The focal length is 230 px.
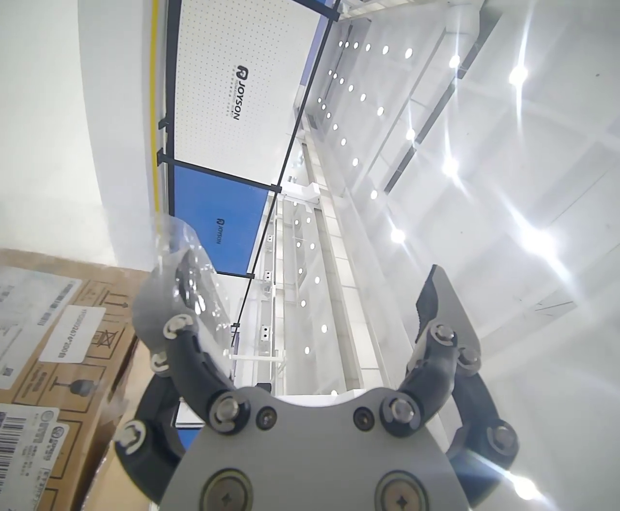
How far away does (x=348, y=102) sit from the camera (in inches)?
298.75

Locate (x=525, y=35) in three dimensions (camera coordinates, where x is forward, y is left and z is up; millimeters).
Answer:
(3226, -3388, 3596)

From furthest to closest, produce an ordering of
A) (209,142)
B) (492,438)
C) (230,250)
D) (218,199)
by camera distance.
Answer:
(230,250), (218,199), (209,142), (492,438)

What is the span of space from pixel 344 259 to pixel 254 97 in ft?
17.06

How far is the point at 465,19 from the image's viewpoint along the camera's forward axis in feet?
13.37

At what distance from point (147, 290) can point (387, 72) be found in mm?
8172

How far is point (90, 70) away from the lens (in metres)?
1.02

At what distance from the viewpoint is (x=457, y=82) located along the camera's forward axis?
4.46 meters

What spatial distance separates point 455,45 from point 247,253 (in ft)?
19.29

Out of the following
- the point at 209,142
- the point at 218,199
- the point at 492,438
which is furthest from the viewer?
the point at 218,199

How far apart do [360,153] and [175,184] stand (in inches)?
233.04

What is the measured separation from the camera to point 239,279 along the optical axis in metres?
3.33

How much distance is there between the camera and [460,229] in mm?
4432

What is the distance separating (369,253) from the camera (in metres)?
6.16

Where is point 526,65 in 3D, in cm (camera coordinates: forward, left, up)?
(330.7, -336.1, 306.7)

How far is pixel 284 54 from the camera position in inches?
67.73

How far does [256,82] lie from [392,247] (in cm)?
472.4

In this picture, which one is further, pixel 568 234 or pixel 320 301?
pixel 320 301

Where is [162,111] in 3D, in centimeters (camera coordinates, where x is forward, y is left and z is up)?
(187.1, 131.4, 121.6)

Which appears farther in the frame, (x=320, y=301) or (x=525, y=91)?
(x=320, y=301)

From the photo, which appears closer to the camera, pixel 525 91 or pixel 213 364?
pixel 213 364

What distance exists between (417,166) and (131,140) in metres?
5.44

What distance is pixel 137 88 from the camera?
1454 millimetres
